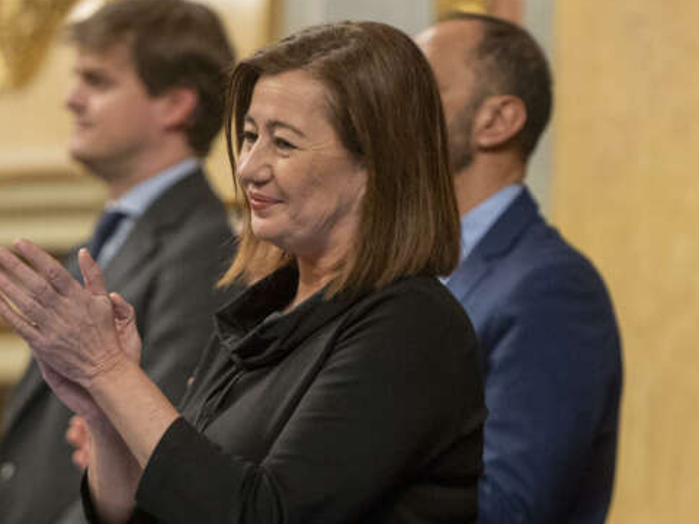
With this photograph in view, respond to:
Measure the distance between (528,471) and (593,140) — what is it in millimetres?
2927

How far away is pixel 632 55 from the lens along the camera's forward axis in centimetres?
780

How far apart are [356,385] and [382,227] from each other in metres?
0.21

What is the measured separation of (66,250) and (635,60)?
7.87ft

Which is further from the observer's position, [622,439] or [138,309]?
[622,439]

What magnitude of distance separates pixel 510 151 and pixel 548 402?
53cm

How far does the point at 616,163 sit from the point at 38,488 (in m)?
1.79

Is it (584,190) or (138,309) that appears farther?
(584,190)

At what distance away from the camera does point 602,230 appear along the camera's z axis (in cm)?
786

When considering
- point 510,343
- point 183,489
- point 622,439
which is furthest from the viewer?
point 622,439

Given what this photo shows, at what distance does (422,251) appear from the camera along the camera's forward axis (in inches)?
153

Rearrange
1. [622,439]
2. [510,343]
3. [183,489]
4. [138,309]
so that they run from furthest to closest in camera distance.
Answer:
[622,439]
[138,309]
[510,343]
[183,489]

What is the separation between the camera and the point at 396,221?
12.8ft

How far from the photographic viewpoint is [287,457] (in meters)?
3.70

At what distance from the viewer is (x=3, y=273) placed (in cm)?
371

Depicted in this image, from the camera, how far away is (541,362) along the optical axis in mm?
5139

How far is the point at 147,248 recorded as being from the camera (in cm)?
625

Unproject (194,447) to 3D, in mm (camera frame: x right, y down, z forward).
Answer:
(-128, 153, 3710)

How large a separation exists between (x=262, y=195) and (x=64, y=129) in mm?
6225

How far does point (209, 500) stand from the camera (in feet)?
12.0

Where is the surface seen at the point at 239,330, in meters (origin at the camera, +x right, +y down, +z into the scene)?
(-0.10, 0.06, 4.08)

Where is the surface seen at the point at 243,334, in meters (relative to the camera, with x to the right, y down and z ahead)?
(-0.10, 0.07, 4.07)

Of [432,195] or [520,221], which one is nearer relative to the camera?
[432,195]
